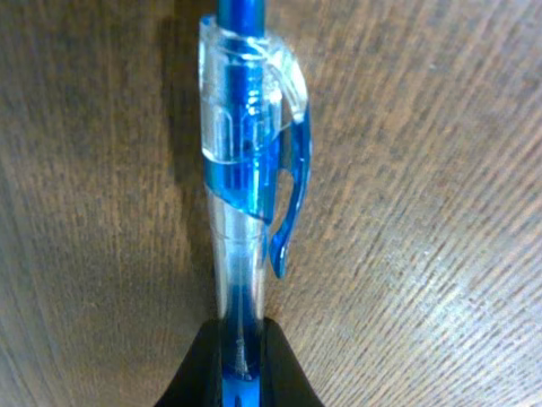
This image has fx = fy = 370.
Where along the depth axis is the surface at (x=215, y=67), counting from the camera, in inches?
Roughly 2.0 inches
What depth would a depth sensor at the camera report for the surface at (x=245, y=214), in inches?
Roughly 2.6 inches
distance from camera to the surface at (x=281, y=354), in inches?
Roughly 2.9 inches
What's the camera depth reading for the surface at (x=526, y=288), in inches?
Roughly 3.3 inches
